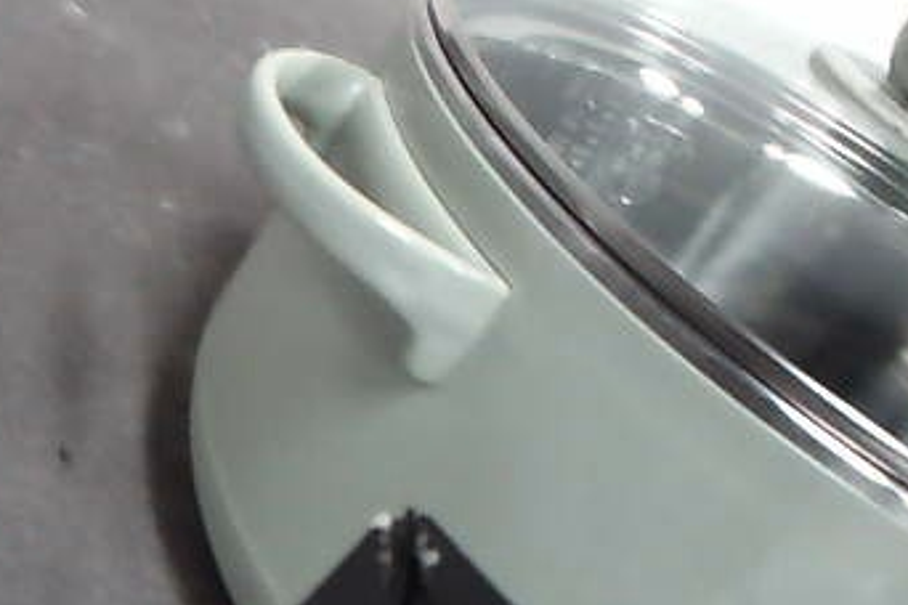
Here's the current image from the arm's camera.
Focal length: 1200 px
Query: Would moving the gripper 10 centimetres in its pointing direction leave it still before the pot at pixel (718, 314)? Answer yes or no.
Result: No
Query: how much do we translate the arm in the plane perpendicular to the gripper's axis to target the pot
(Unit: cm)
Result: About 4.9 centimetres right and 0.6 centimetres up.
